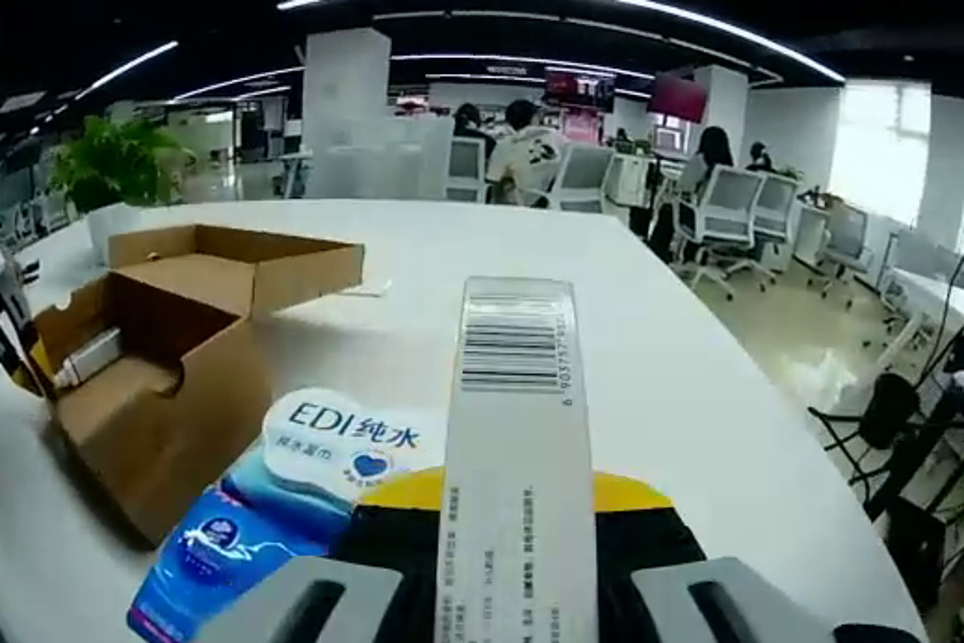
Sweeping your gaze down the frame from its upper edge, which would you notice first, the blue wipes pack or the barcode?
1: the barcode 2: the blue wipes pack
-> 1
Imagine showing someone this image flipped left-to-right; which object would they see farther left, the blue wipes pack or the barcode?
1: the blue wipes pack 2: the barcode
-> 2
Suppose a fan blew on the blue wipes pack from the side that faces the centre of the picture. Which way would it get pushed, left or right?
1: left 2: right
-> 1
